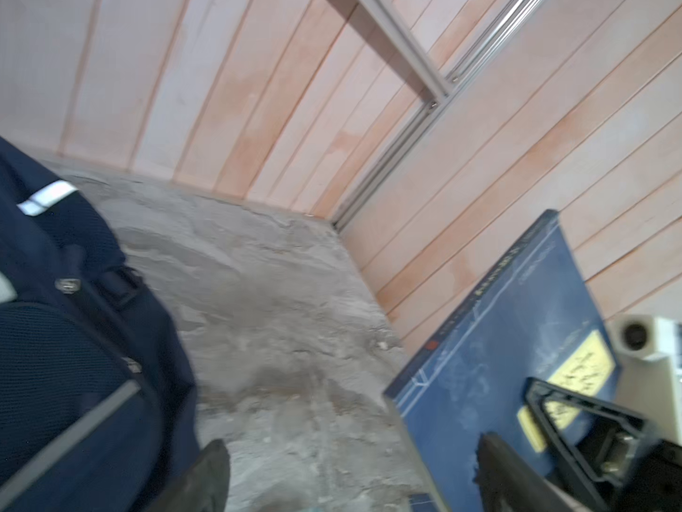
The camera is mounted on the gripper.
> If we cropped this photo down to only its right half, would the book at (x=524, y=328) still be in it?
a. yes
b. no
a
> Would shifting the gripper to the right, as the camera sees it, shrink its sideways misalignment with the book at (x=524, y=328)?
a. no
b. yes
b
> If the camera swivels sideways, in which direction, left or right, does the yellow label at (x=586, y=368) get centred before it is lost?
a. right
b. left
a
